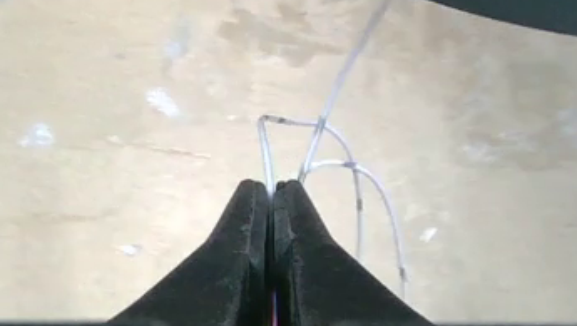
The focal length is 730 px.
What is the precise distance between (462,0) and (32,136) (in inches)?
13.40

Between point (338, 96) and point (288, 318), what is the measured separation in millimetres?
338

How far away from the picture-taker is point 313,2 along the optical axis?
44.4cm

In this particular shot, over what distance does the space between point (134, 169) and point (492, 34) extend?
227mm

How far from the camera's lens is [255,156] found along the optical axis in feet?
1.290

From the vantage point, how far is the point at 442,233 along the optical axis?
14.87 inches

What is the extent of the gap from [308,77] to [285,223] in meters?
0.308

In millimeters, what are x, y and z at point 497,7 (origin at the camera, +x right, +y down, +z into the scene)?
(27, -20, 93)

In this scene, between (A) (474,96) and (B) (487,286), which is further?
(A) (474,96)

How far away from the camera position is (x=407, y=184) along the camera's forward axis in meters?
0.390

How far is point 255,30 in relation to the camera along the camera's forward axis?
431mm

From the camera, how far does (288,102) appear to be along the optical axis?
0.409 meters

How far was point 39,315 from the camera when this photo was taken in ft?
1.143

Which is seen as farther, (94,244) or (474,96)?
(474,96)

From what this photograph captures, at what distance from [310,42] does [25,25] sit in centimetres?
17.0

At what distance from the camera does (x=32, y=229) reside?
36.8 cm

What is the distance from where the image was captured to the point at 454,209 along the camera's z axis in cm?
38.4

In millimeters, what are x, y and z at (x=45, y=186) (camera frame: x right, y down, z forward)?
(-127, 12, 379)

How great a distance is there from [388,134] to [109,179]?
15.3 cm

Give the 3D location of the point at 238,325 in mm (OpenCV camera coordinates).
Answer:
(-5, 17, 79)
